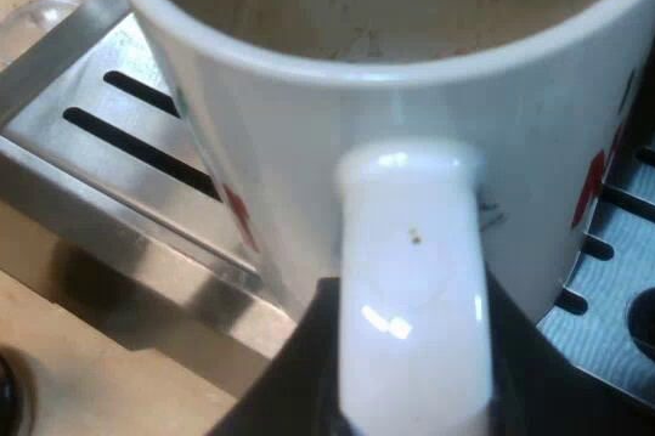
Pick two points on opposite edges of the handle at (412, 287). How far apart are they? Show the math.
True size ≈ 1.6 cm
Edge pixels: (342, 288), (486, 287)
Size in the image = √((486 - 342)² + (288 - 287)²) = 144 px
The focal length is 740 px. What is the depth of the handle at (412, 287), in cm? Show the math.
Distance = focal length · true size / size in the image = 740 · 1.6 / 144 = 8.2 cm
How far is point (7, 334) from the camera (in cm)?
22.9
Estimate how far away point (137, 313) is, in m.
0.188
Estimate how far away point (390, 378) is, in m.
0.077
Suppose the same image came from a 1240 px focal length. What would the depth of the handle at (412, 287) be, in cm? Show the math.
Distance = focal length · true size / size in the image = 1240 · 1.6 / 144 = 13.8 cm
